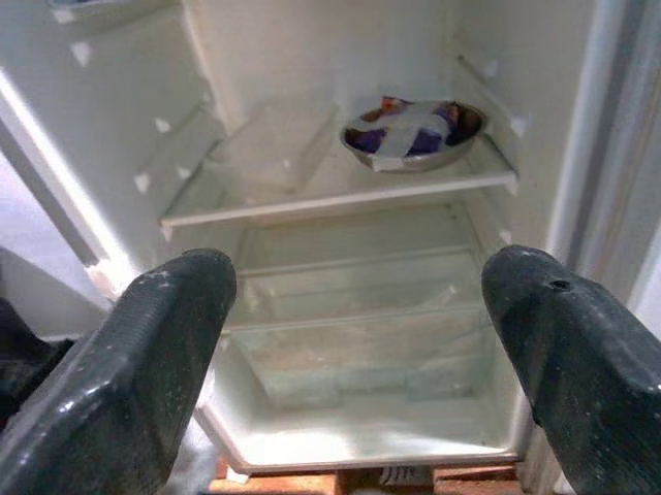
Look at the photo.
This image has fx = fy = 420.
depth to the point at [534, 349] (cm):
8
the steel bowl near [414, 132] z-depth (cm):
45
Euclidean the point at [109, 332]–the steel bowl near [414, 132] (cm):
42
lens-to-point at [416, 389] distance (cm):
66
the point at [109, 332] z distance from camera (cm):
6
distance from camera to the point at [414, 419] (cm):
64
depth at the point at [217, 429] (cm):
57
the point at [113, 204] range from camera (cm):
40
